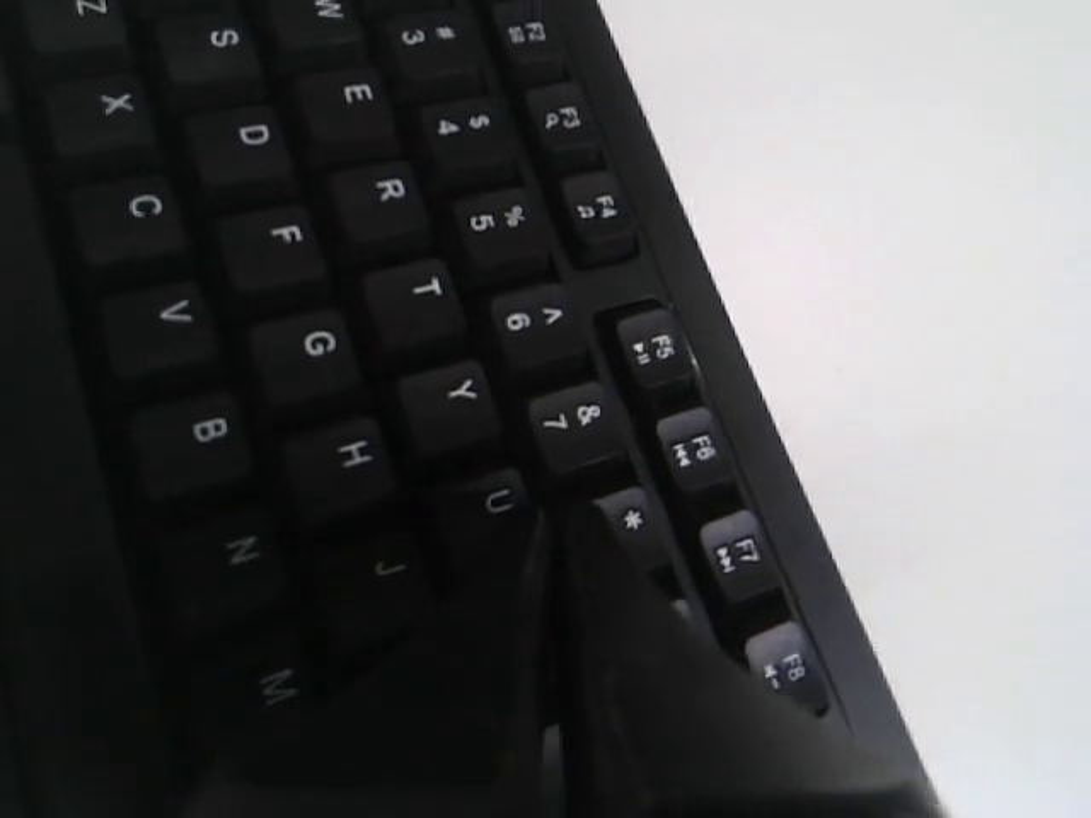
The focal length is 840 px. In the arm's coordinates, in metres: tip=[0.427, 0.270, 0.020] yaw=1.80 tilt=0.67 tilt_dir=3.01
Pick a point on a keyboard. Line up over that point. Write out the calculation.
Keyboard: at (309, 256)
Spot straight below the gripper: (532, 609)
Offset right in the image ≈ -0.038 m
Offset up in the image ≈ 0.055 m
Image right, in the arm's axes = (cos(yaw), sin(yaw)) = (cos(1.80), sin(1.80)) = (-0.227, 0.974)
Image up, in the arm's axes = (-sin(yaw), cos(yaw)) = (-0.974, -0.227)
Move = offset right · image right + offset up · image up = -0.038 · (-0.227, 0.974) + 0.055 · (-0.974, -0.227) = (-0.045, -0.049) m
New position = tip + move = (0.427, 0.270) + (-0.045, -0.049) = (0.382, 0.221) m
Length of the move = √((-0.045)² + (-0.049)²) = 0.067 m
Lined up before moving (within 0.02 m)? 0.067 ≥ 0.02, so no
